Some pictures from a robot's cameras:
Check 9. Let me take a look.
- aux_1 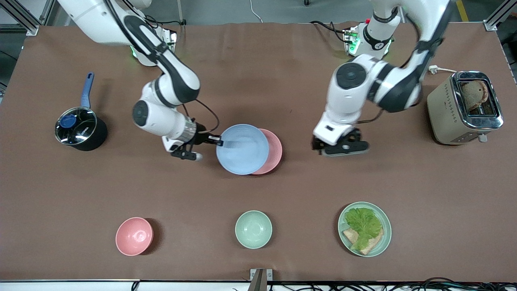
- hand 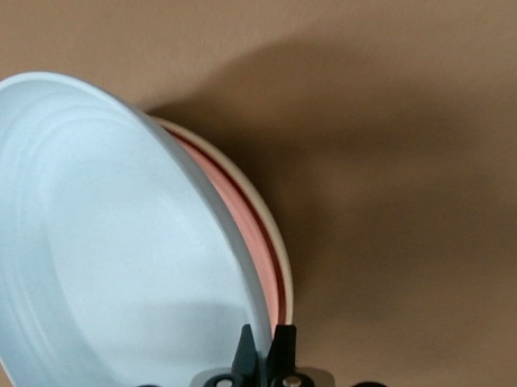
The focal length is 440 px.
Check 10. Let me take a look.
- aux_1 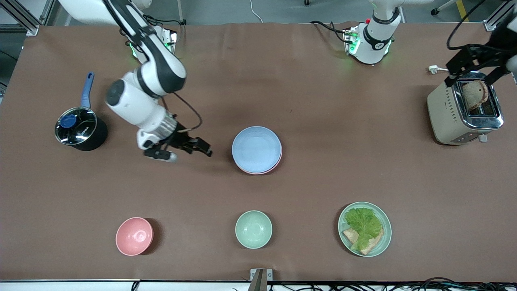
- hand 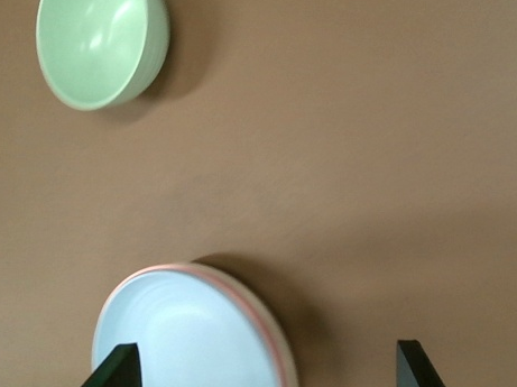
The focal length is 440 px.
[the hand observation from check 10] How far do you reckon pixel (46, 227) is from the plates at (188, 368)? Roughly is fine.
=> The estimated distance from the plates at (188, 368) to pixel (46, 227) is 24 centimetres.
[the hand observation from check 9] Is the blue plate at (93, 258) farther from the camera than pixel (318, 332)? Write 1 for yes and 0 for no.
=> 0
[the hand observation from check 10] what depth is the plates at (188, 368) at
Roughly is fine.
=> The z-distance from the camera to the plates at (188, 368) is 37 centimetres.
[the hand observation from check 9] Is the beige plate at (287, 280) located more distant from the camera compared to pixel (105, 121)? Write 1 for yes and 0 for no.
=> 1
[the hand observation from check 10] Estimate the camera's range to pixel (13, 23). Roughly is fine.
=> Relative to the camera, pixel (13, 23) sits at a depth of 49 centimetres.
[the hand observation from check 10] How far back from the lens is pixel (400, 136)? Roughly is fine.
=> Pixel (400, 136) appears at a camera distance of 30 centimetres.
